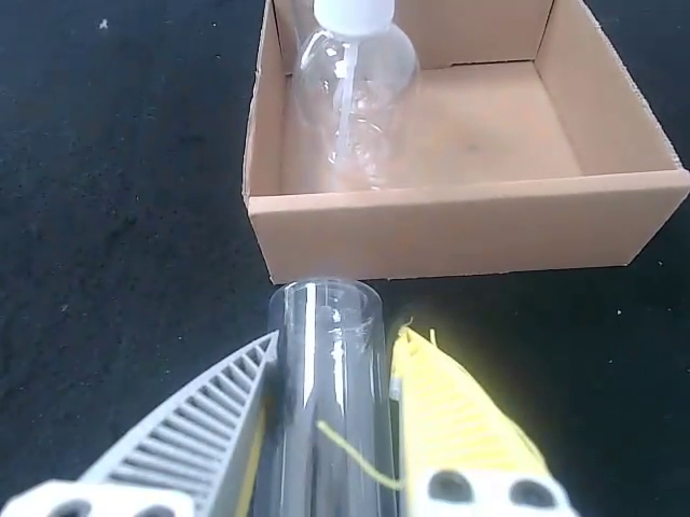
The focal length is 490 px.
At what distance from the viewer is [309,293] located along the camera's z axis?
5.51 inches

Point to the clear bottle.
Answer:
[323, 366]

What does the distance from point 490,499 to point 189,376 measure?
14.4cm

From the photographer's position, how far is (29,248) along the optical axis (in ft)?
0.78

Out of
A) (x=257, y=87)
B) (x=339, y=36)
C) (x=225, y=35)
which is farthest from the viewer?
(x=225, y=35)

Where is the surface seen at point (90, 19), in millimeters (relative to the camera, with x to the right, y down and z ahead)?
(-174, -168, 352)

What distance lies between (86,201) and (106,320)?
2.92 inches

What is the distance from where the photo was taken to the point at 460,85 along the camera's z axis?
27.8 centimetres

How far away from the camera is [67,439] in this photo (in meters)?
0.18

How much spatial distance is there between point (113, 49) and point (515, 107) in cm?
26.0

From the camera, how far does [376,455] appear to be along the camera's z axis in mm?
118

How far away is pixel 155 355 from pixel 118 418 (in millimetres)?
27

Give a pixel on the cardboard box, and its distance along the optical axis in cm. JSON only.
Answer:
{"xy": [453, 232], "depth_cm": 18.2}

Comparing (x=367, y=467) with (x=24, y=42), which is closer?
(x=367, y=467)

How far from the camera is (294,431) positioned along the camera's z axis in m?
0.12

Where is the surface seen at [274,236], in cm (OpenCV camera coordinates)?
(-2.2, -0.7, 18.3)

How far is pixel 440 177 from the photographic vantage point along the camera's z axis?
242mm

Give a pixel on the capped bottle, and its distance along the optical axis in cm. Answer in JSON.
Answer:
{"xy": [354, 97], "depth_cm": 16.6}

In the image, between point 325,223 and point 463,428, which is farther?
point 325,223

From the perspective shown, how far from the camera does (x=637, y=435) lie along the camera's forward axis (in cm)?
16.9
